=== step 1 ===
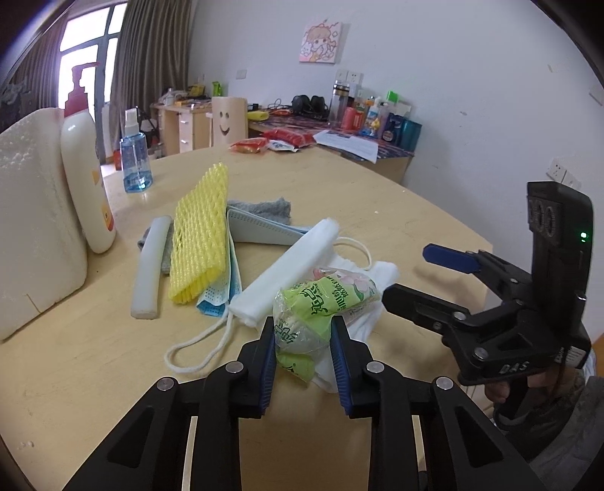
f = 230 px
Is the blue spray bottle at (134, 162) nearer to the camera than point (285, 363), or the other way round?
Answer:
point (285, 363)
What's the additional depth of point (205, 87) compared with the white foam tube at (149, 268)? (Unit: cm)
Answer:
178.8
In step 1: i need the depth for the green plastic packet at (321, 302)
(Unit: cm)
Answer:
11.4
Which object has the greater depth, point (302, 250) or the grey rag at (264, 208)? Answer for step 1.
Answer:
grey rag at (264, 208)
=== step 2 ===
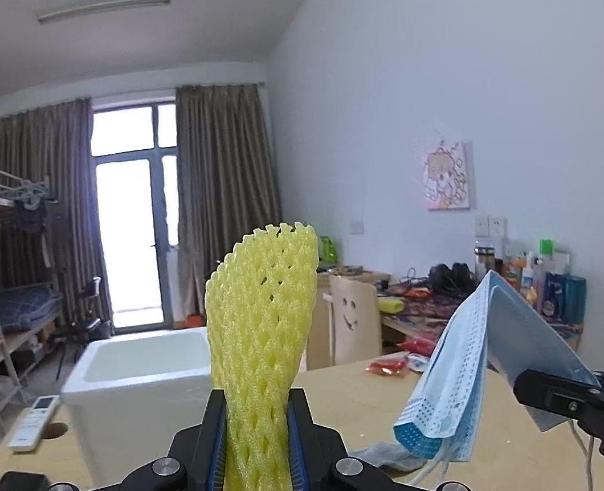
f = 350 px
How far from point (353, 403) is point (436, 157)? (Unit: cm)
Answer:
137.9
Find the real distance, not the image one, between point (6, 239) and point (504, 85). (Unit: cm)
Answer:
439.5
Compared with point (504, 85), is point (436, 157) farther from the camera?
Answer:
Yes
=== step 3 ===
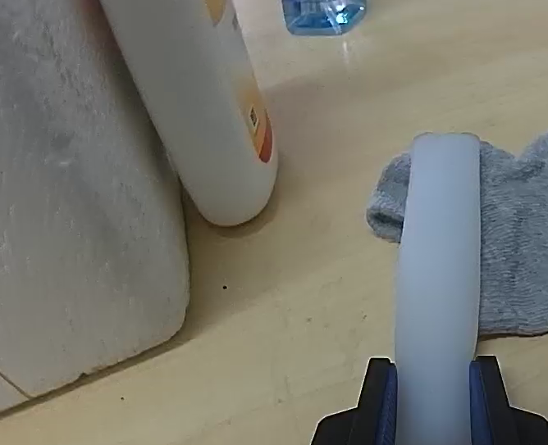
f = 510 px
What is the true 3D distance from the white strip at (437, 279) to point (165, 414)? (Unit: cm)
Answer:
8.9
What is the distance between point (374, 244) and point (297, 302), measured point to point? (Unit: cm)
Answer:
3.2
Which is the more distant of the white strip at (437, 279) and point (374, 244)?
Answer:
point (374, 244)
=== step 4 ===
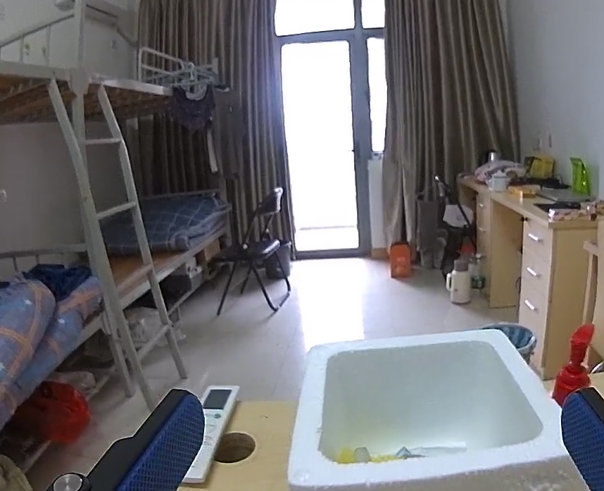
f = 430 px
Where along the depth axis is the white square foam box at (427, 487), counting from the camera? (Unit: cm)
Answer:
20.1
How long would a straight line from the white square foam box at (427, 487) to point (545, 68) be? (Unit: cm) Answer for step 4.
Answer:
316.4
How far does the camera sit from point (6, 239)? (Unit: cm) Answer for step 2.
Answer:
286.4
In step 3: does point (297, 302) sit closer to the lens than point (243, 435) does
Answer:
No
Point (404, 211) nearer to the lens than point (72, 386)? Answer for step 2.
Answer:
No
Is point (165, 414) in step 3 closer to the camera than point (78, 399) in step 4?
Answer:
Yes
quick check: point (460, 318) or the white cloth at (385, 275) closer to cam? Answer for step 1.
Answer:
point (460, 318)
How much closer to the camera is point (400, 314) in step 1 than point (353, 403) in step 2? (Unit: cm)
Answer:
41.1
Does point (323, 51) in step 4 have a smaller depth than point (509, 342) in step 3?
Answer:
No
